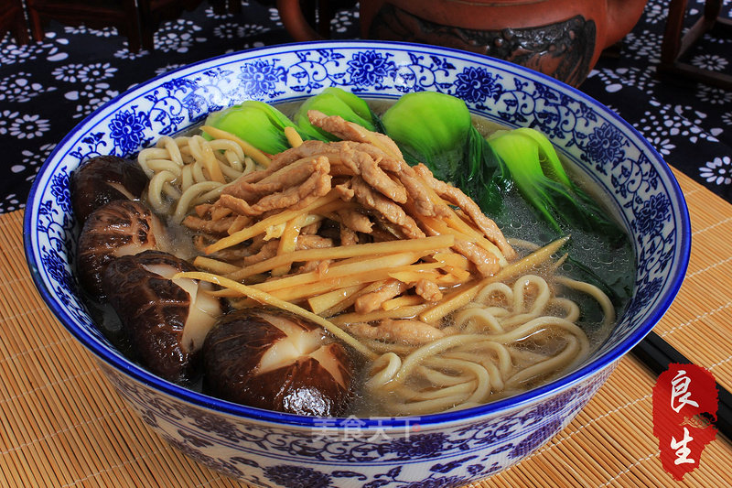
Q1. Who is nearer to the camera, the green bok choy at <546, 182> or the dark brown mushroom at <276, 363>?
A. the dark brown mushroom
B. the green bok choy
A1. A.

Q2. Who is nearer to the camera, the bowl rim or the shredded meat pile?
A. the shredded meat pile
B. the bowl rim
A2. B.

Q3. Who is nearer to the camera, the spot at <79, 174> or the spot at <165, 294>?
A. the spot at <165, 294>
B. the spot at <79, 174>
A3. A.

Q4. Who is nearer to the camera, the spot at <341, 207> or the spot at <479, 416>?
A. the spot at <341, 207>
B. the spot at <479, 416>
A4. B.

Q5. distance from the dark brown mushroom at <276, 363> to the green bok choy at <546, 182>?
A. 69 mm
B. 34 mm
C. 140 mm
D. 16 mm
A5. C.

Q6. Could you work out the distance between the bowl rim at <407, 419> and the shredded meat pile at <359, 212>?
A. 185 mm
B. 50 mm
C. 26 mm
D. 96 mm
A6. D.

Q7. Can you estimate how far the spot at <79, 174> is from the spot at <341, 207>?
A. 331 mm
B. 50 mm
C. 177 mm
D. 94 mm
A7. D.

